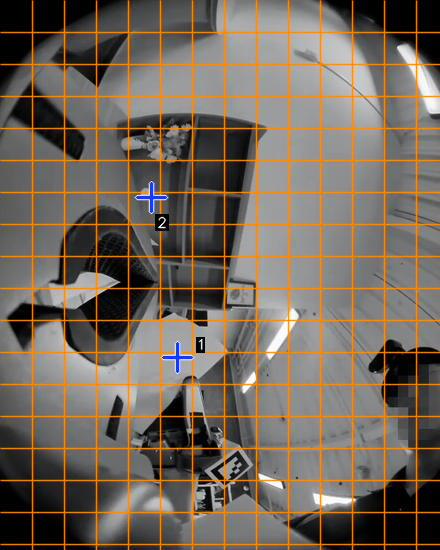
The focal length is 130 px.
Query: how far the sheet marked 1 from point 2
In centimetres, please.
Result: 66.7 cm
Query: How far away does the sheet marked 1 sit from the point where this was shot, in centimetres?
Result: 18.8 cm
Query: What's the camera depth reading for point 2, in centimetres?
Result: 52.4 cm
